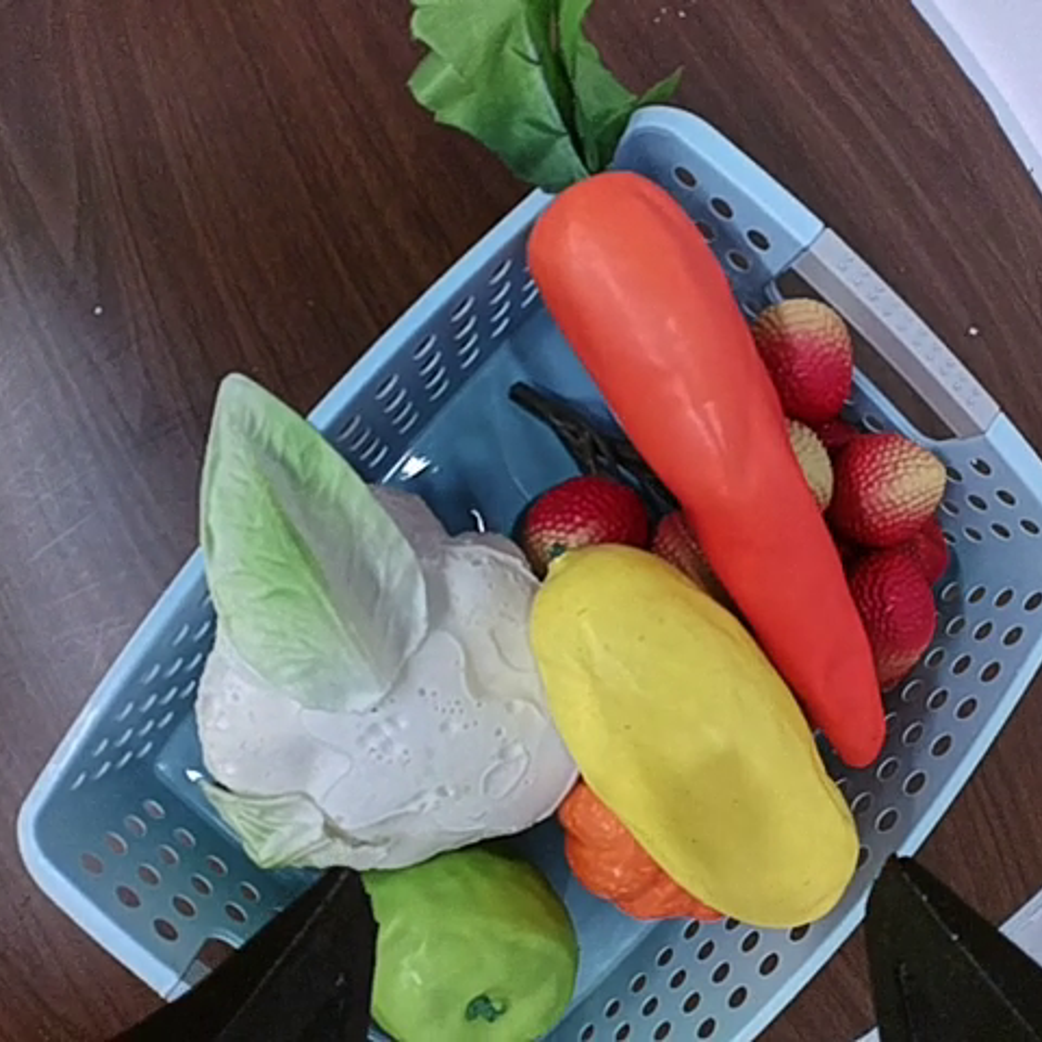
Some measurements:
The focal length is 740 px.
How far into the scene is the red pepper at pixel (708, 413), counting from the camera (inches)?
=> 6.8 in
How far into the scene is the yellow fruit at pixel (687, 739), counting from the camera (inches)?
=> 6.2 in
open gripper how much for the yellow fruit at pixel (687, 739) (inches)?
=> 2.0 in
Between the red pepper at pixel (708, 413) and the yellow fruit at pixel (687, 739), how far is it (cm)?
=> 7.6 cm
